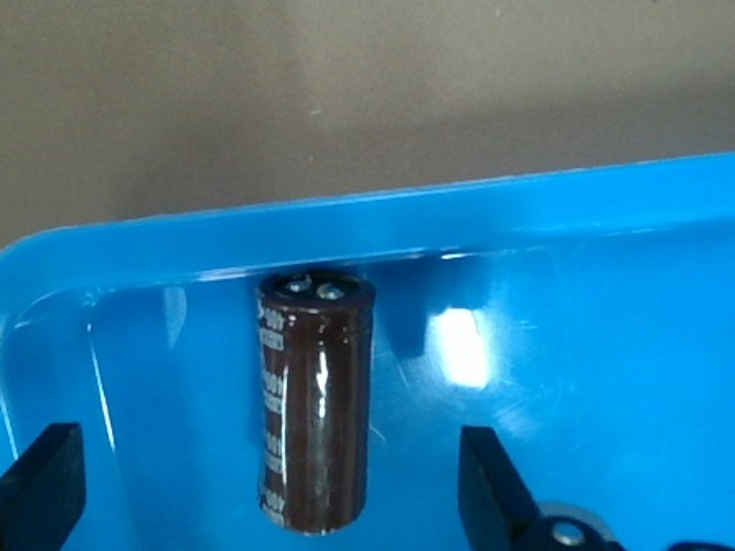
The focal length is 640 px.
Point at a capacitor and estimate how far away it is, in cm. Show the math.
Position in the image: (313, 403)
Edges: (264, 399), (367, 404)
Size in pixels = sqrt((367 - 264)^2 + (404 - 399)^2) = 103 px
Real size: about 2.6 cm
Distance = focal length * real size / size in pixels = 640 * 2.6 / 103 = 16.2 cm
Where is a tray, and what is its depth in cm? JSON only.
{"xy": [702, 312], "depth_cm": 17.6}
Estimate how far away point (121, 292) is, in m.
0.176
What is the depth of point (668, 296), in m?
0.175
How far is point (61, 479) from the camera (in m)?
0.139
